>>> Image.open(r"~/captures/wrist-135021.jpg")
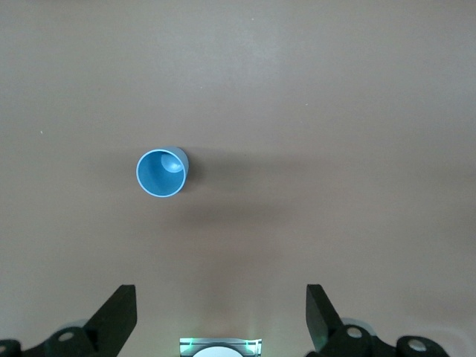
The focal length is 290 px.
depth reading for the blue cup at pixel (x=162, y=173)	540 millimeters
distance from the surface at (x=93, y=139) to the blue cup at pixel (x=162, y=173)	142 millimeters
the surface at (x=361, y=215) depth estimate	603 millimeters
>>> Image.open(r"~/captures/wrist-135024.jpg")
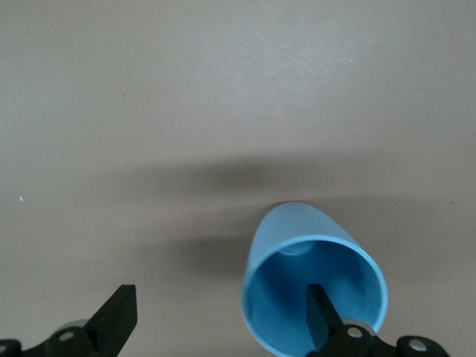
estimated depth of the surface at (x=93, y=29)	214 millimeters
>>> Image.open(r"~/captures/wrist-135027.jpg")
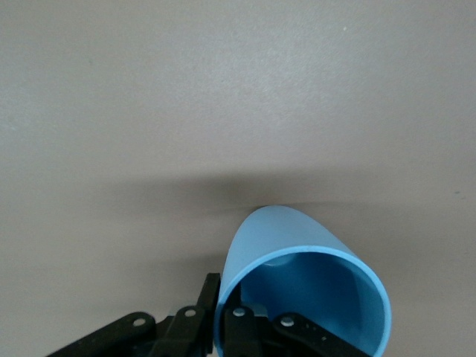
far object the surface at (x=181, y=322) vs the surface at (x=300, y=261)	The surface at (x=300, y=261)
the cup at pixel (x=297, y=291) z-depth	200 millimeters
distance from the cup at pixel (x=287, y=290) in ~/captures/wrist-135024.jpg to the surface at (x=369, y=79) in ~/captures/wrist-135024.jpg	169 millimeters
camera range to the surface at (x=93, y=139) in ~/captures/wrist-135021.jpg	538 millimeters
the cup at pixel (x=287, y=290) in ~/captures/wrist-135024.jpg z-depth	215 millimeters
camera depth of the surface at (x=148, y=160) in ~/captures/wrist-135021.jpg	491 millimeters
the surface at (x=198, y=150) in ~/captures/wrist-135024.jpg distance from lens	234 millimeters
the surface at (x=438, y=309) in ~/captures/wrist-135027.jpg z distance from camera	229 millimeters
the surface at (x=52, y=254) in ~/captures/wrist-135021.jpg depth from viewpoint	611 millimeters
